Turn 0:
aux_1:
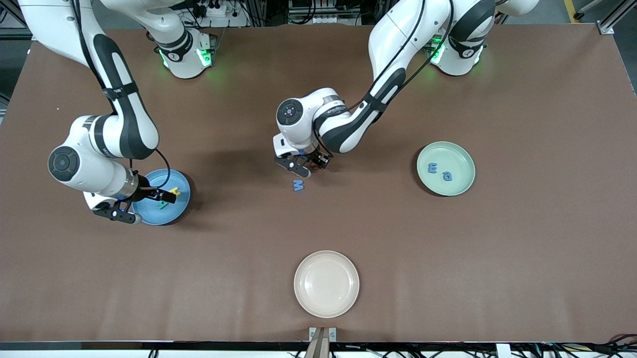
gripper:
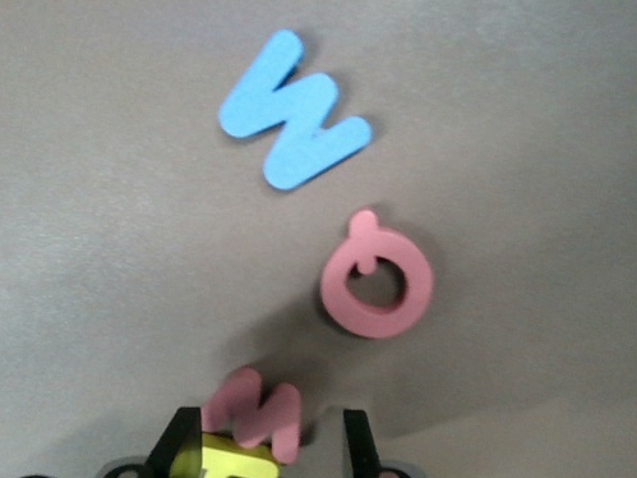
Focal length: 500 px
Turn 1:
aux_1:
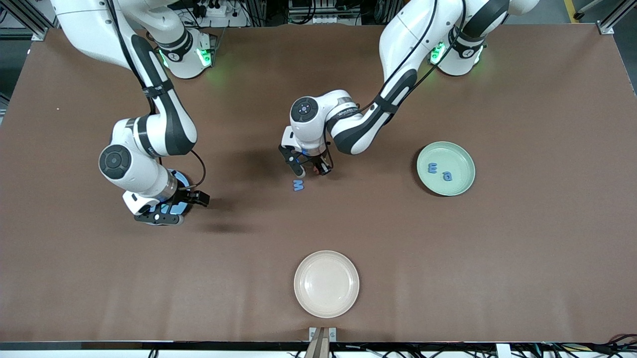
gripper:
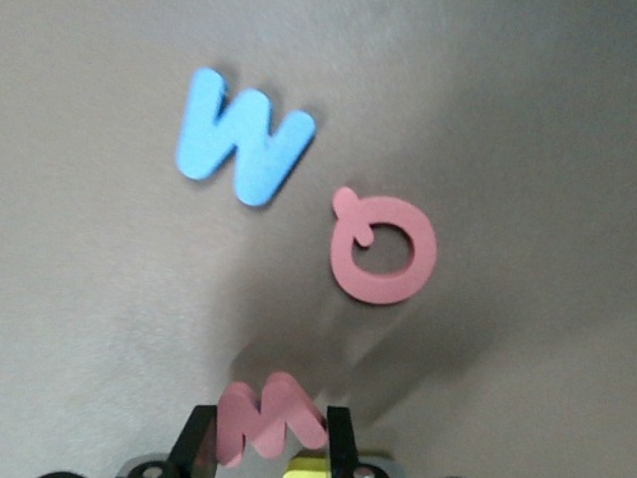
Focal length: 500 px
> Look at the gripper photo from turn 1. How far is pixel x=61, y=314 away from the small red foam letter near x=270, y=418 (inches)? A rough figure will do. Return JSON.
{"value_in": 3}
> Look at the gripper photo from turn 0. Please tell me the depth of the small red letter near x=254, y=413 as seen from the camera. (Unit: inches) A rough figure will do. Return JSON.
{"value_in": 6}
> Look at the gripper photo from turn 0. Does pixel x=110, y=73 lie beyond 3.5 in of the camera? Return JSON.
{"value": true}
